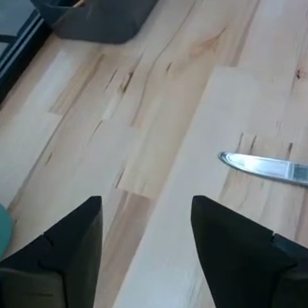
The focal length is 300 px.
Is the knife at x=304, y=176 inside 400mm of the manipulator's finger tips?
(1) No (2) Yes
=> (2) Yes
